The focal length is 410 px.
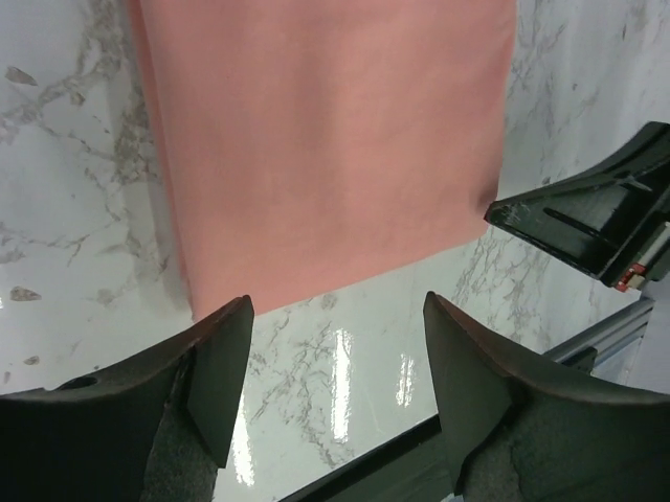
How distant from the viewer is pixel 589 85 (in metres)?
0.370

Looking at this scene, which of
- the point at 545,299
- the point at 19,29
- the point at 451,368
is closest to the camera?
the point at 451,368

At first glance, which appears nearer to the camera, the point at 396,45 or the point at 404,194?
the point at 396,45

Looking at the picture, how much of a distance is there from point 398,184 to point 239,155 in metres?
0.102

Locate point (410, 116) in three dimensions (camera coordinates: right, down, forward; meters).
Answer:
(0.041, -0.080, 0.240)

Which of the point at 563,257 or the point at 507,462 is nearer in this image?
the point at 507,462

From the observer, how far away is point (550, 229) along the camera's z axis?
0.872 feet

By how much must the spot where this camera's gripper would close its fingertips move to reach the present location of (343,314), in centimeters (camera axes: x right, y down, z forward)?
(0.4, 2.5, 14.2)

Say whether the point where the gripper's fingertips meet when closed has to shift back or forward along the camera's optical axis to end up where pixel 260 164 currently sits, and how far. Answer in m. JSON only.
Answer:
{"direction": "forward", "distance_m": 0.048}

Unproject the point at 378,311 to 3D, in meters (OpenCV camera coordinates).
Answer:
(0.029, 0.044, 0.311)

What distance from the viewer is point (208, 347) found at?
0.327 feet

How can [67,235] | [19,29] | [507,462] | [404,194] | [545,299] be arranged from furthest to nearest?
[545,299], [404,194], [67,235], [19,29], [507,462]

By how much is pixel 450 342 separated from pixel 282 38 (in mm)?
153

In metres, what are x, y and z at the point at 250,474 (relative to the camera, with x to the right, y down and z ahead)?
(-0.065, 0.160, 0.294)

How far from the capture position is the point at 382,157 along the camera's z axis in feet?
0.786

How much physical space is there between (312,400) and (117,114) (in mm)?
225

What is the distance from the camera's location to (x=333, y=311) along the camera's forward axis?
0.285 m

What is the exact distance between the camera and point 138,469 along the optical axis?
0.067 metres

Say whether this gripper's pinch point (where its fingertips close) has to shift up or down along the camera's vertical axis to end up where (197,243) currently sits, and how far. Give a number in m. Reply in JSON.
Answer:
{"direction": "up", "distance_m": 0.023}

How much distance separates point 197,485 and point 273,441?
22.1cm

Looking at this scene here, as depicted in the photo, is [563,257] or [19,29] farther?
[563,257]

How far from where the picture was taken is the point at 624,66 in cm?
39.2

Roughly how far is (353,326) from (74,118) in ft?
0.690

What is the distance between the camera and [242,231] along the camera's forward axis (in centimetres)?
20.0

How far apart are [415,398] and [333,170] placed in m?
0.251

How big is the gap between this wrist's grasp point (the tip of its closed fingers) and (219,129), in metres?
0.097

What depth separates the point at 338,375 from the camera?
311 millimetres
